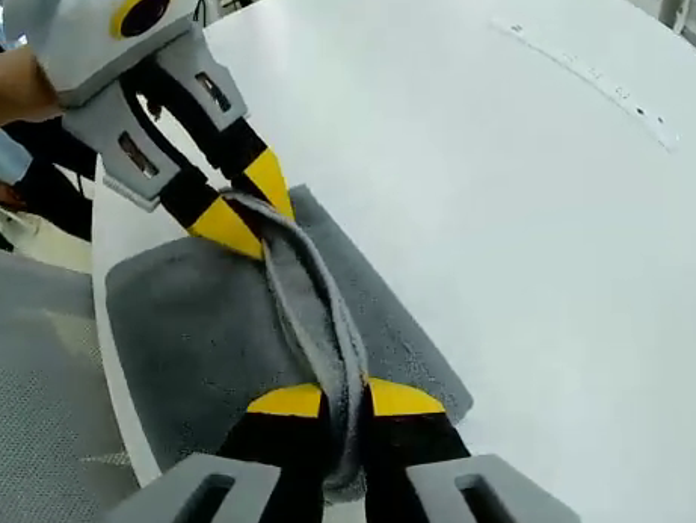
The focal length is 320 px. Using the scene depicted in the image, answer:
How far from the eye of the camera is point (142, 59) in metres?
0.11

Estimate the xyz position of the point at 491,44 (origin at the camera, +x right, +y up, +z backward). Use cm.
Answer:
(17.4, 25.3, -28.6)

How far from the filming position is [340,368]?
11.6 centimetres

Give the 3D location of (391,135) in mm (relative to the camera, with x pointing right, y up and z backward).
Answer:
(37, 103, -247)

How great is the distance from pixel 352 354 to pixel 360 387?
0.01 m

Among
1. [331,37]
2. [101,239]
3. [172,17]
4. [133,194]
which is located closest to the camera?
[172,17]

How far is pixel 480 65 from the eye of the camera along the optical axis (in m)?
0.27

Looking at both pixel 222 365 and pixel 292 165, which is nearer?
pixel 222 365

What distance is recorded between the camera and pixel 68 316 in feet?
0.73

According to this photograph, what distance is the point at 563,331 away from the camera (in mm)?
161

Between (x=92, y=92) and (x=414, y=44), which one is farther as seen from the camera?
(x=414, y=44)

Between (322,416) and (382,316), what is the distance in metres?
0.08

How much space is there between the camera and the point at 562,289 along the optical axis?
171 millimetres

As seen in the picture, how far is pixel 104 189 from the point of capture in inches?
12.08

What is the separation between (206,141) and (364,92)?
0.617 feet

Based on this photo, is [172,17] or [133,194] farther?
[133,194]

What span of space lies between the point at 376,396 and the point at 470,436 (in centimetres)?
9.7

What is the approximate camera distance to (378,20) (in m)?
0.35

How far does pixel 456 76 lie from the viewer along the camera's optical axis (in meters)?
0.27

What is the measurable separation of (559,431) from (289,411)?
0.525ft

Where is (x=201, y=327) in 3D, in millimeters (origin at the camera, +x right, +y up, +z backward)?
(-86, -40, -172)

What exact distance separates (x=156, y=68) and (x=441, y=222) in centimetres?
19.4

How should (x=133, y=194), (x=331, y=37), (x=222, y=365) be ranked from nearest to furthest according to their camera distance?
1. (x=133, y=194)
2. (x=222, y=365)
3. (x=331, y=37)
